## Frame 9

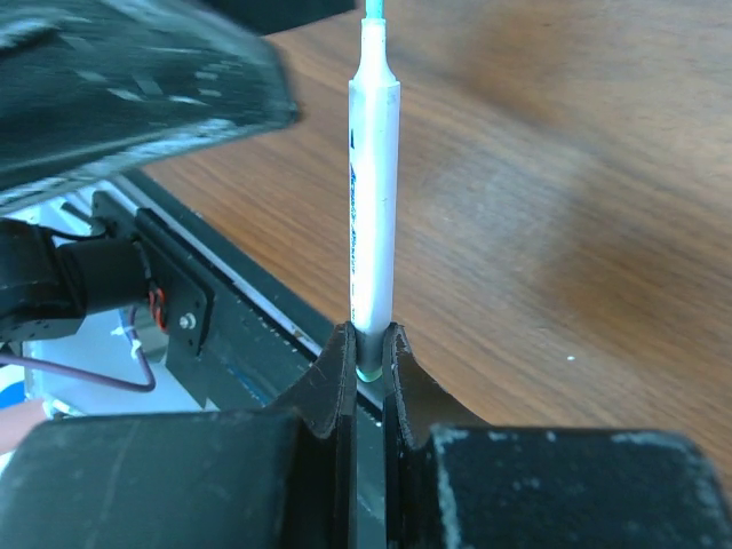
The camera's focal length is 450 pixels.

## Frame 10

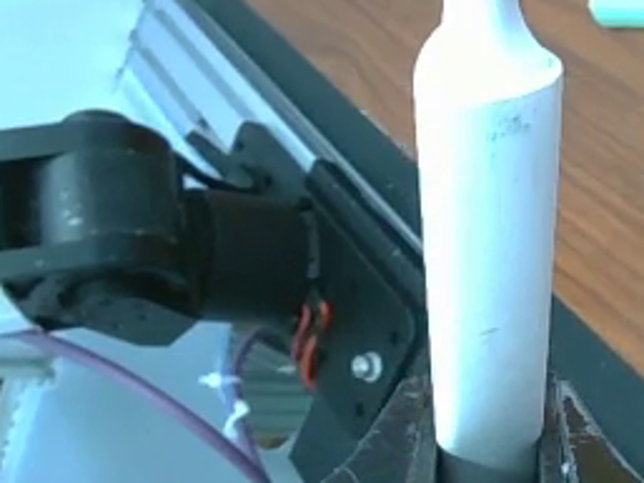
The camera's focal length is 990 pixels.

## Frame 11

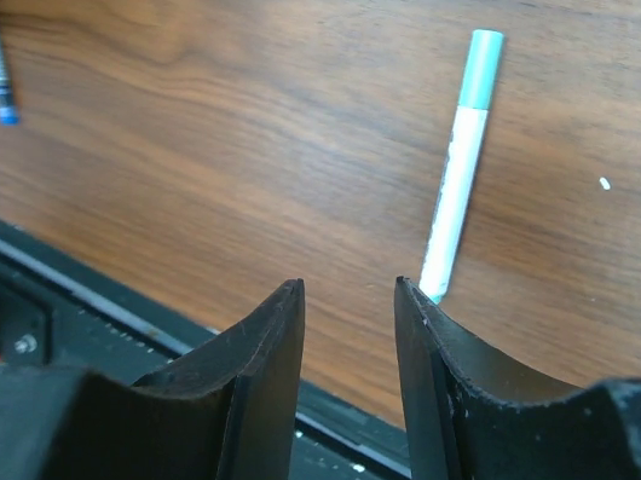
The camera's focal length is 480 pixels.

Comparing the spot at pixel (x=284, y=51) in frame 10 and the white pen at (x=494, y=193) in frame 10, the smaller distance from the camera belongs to the white pen at (x=494, y=193) in frame 10.
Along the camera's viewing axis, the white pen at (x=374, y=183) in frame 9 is 11.4 cm out.
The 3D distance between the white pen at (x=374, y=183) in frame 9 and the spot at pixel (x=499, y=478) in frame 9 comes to 9.2 cm.
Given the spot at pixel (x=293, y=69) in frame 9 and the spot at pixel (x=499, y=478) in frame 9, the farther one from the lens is the spot at pixel (x=293, y=69) in frame 9.
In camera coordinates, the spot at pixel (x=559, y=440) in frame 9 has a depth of 3.3 cm.
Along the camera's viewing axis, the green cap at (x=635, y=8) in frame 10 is 33.9 cm out.
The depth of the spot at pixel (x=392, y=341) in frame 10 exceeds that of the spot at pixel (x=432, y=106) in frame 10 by 34.7 cm.
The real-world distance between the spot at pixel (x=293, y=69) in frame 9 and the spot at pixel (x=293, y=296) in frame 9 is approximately 14.5 cm.
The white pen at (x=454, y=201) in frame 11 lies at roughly 20.6 cm from the camera.
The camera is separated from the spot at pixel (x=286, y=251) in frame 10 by 46.9 cm.
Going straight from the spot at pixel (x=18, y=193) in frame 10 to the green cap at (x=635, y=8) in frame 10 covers 25.1 cm.
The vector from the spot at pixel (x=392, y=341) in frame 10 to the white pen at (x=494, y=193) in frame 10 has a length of 34.8 cm.
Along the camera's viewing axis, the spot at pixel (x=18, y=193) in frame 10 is 42.0 cm out.
